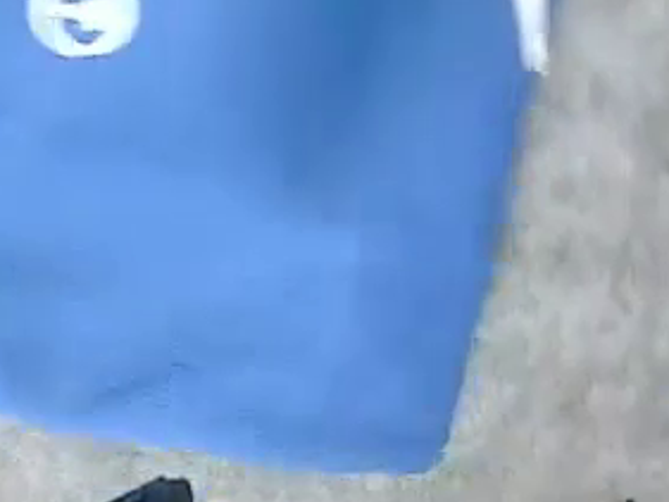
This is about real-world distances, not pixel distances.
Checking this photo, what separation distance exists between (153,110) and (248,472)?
8.3 cm

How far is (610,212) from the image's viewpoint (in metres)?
0.198

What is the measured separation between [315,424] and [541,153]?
65 millimetres

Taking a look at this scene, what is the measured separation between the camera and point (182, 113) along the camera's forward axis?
0.586 feet

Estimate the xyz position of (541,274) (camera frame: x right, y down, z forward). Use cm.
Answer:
(3.8, 0.5, 20.4)

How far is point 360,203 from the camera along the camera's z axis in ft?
0.618

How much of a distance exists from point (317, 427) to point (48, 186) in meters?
0.069

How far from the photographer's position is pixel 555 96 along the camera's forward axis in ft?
0.614

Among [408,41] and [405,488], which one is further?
[405,488]

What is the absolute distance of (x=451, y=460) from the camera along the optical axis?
0.733 feet

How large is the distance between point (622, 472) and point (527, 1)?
0.103 metres

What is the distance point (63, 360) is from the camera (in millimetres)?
199

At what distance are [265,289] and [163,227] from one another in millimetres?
22

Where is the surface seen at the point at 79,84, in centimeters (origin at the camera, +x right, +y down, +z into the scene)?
(-4.2, -2.7, 17.6)

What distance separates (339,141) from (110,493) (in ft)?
0.306

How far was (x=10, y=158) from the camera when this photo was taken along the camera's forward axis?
182 mm

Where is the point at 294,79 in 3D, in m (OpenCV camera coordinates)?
(-0.007, -0.028, 0.177)

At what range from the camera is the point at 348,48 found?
176 mm

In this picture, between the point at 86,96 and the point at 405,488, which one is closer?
the point at 86,96

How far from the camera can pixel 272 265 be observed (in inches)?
7.56
